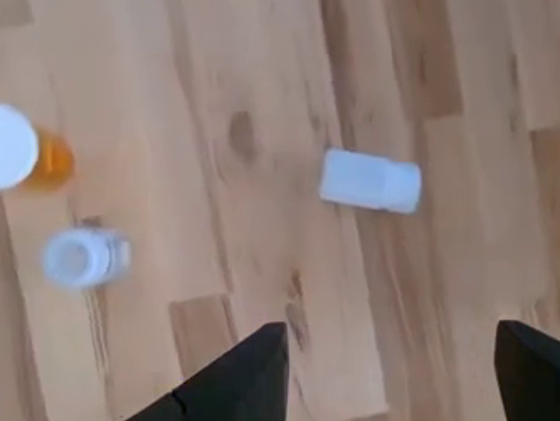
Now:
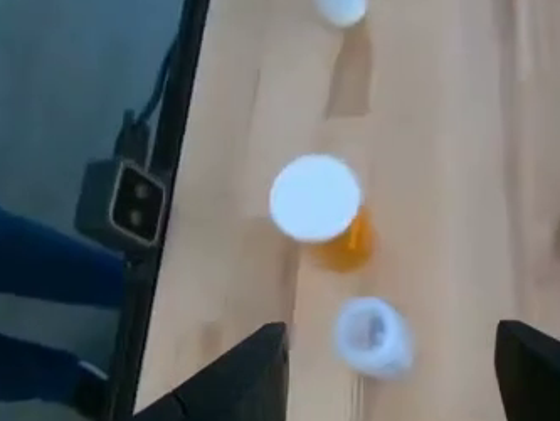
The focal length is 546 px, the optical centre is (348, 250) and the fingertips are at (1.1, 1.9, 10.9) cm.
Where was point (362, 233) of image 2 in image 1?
[56, 155]
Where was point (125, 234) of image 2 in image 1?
out of view
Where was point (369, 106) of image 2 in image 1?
[29, 15]
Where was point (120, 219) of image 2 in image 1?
out of view
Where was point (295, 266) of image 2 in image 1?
out of view
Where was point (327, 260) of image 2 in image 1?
[28, 186]
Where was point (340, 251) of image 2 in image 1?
[39, 178]
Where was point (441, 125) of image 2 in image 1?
[111, 30]
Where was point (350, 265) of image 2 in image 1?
[54, 183]
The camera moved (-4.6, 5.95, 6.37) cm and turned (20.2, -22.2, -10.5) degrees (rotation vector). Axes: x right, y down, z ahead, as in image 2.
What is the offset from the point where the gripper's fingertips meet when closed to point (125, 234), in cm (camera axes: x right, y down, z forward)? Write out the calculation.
Match in image 1: out of view, so can't triangulate
Estimated depth ≈ 31.8 cm
Right of the camera = (x − centre x) × depth / focal length = (125 − 348) × 31.8 / 546 = -13.0 cm
Down from the camera = (y − centre y) × depth / focal length = (234 − 250) × 31.8 / 546 = -0.9 cm
From the fingertips = (right, down, depth) − fingertips = (-13.0, -0.9, 31.8) − (1.1, 1.9, 10.9) = (-14.1, -2.8, 20.9) cm
Between the fingers? no
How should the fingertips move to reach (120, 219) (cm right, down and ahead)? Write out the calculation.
Match in image 1: out of view, so can't triangulate
Estimated depth ≈ 31.5 cm
Right of the camera = (x − centre x) × depth / focal length = (120 − 348) × 31.5 / 546 = -13.2 cm
Down from the camera = (y − centre y) × depth / focal length = (219 − 250) × 31.5 / 546 = -1.8 cm
From the fingertips = (right, down, depth) − fingertips = (-13.2, -1.8, 31.5) − (1.1, 1.9, 10.9) = (-14.3, -3.7, 20.6) cm
Between the fingers? no
